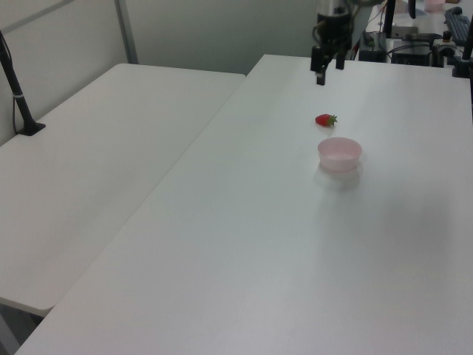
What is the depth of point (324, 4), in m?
0.98
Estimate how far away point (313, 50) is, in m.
1.03
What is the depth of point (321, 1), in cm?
98.0
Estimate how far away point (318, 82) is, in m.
1.09
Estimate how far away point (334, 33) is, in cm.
101.5
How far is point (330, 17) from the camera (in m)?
1.02
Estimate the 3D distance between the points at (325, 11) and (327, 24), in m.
0.03
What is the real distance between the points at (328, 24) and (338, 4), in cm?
5.1
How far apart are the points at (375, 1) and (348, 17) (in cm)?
14.6
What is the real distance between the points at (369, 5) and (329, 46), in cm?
17.6
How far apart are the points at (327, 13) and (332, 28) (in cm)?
3.7
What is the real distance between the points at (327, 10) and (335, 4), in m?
0.02
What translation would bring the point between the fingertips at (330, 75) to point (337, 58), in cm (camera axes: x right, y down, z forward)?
1.9, -4.6, 1.2
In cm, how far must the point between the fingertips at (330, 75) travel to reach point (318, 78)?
5.9
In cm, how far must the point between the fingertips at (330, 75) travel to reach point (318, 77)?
6.1
